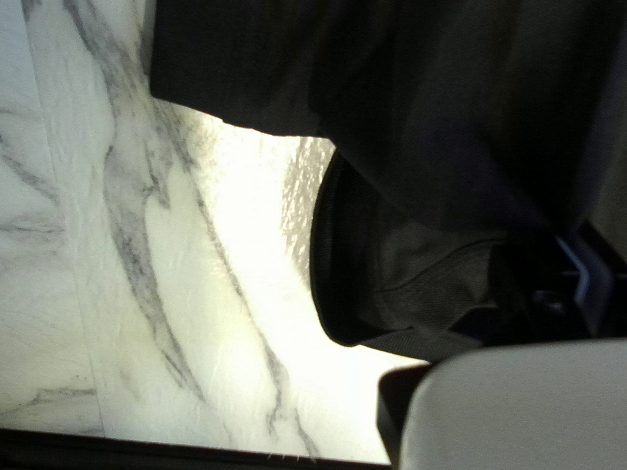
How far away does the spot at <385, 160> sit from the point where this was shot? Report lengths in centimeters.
16.6 centimeters.
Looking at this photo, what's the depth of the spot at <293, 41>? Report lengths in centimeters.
17.8 centimeters.
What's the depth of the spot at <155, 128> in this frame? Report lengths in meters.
0.202 meters.
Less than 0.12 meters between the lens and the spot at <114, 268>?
No.
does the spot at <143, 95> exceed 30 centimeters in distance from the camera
No.
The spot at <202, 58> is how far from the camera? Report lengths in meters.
0.183 meters.
